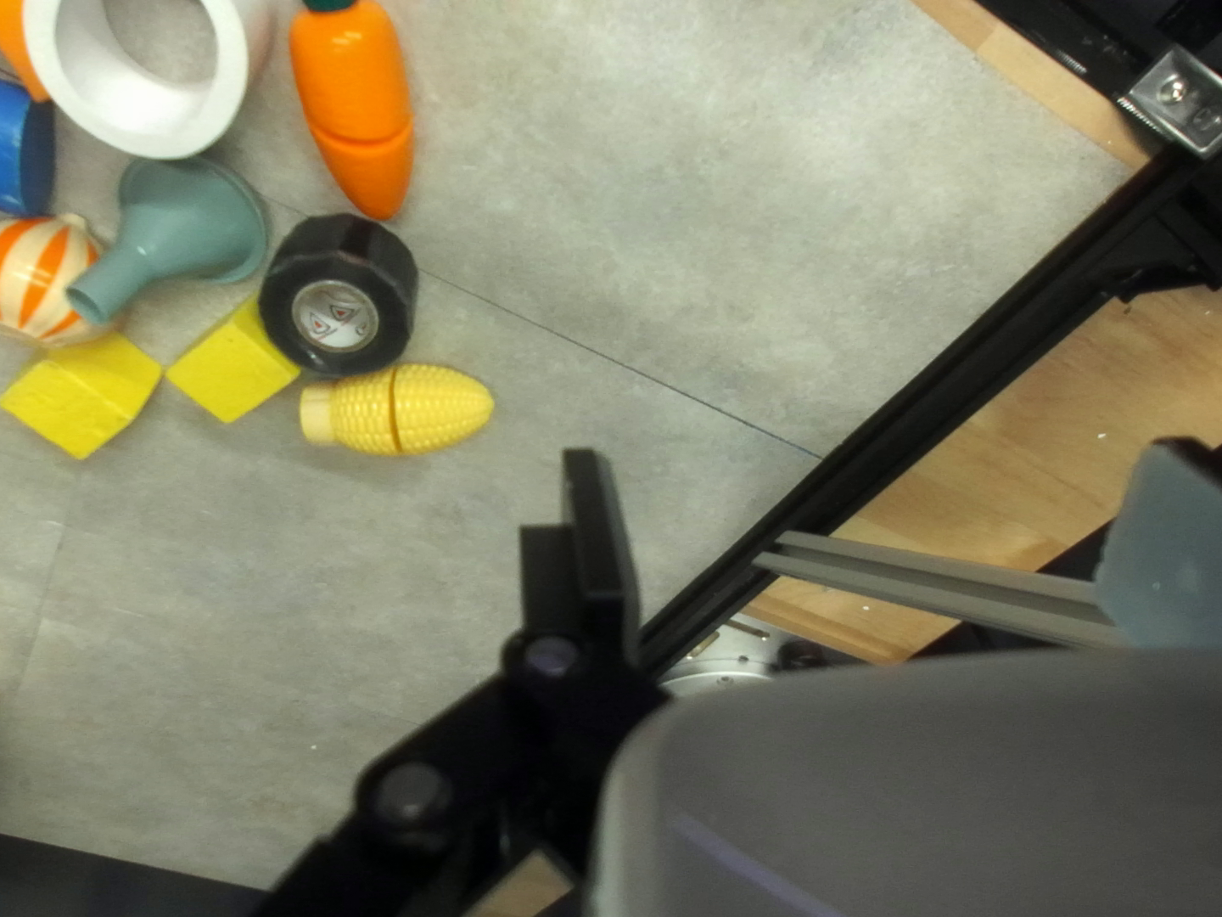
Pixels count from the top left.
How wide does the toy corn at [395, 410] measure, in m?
0.036 meters

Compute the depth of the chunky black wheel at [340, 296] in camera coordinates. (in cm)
32.9 centimeters

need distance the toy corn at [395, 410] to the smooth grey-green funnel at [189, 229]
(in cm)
9.9 centimeters

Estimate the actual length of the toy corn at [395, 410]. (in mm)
78 millimeters

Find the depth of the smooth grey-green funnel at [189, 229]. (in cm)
32.1 centimeters

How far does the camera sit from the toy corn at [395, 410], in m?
0.362 meters

